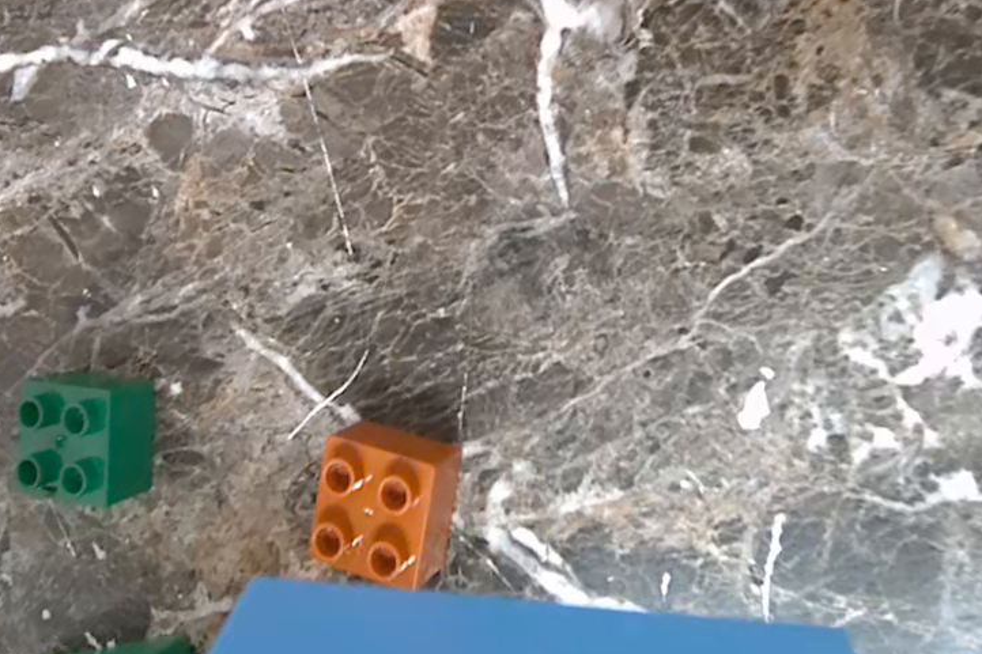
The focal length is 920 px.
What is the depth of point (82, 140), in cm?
28.9
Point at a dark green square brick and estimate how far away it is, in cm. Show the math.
Position in the image: (80, 423)
Opposite edges: (17, 439), (153, 444)
Size in the image = √((153 − 17)² + (444 − 439)²) = 136 px
True size ≈ 3.9 cm
Distance from the camera = focal length × true size / size in the image = 920 × 3.9 / 136 = 26.4 cm
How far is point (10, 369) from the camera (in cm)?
29.8
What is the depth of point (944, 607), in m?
0.217
